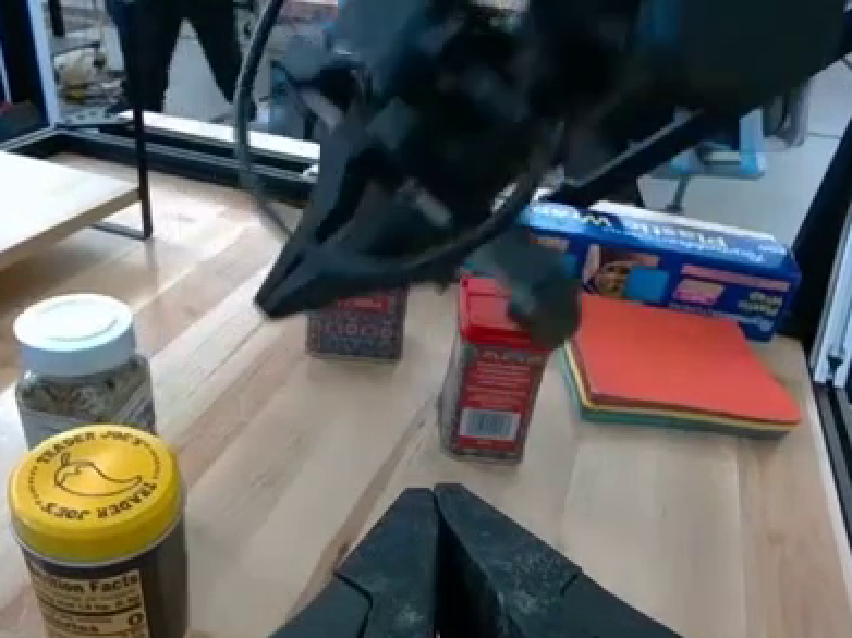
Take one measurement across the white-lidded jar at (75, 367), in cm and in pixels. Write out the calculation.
Actual size ≈ 4.9 cm
Edges: (22, 373), (148, 359)
Size in pixels = √((148 − 22)² + (373 − 359)²) = 127 px
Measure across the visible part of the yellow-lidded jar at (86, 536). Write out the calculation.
Actual size ≈ 4.7 cm
Edges: (16, 536), (184, 536)
Size in pixels = 184 − 16 = 168 px
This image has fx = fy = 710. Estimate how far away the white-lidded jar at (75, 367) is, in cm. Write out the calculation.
Depth = focal length × actual size / size in pixels = 710 × 4.9 / 127 = 27.4 cm
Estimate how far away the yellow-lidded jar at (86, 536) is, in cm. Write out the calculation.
Depth = focal length × actual size / size in pixels = 710 × 4.7 / 168 = 19.9 cm
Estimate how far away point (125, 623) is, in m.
0.214
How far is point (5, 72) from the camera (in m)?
2.564
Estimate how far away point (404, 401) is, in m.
0.437
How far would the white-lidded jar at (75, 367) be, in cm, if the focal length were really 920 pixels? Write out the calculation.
Depth = focal length × actual size / size in pixels = 920 × 4.9 / 127 = 35.5 cm
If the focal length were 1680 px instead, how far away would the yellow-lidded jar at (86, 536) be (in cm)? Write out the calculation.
Depth = focal length × actual size / size in pixels = 1680 × 4.7 / 168 = 47.0 cm
